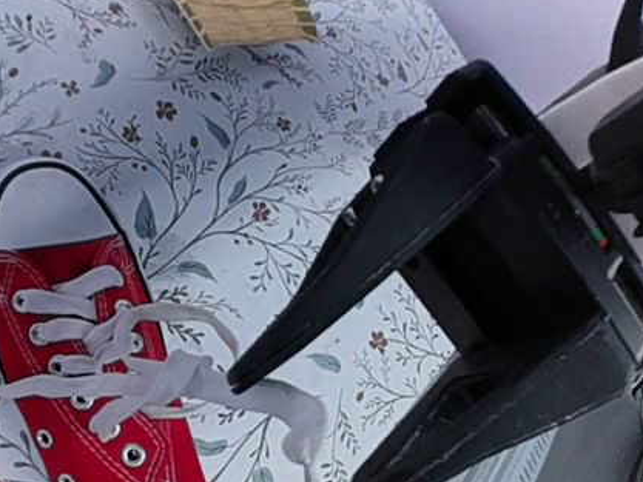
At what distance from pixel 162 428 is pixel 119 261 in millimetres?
82

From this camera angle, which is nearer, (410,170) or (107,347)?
(410,170)

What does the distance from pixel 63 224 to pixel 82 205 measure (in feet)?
0.05

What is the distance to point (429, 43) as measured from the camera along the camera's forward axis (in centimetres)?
67.1

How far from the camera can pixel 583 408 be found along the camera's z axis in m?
0.12

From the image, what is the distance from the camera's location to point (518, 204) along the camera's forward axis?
4.97 inches

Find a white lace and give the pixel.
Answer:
[178, 384]

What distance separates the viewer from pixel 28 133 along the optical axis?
0.27 metres

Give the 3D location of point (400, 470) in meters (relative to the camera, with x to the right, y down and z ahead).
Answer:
(0.019, 0.056, 0.120)

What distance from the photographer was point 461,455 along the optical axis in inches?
4.43

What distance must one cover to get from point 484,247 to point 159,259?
8.02 inches

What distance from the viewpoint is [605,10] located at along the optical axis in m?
0.62

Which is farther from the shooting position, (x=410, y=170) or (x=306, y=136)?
(x=306, y=136)

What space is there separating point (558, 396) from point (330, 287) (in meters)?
0.06

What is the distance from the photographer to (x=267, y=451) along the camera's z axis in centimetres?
29.5

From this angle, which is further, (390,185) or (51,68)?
(51,68)

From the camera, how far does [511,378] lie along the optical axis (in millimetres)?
128

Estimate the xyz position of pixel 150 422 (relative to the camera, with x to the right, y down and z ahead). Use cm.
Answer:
(-7.0, 7.5, 20.0)
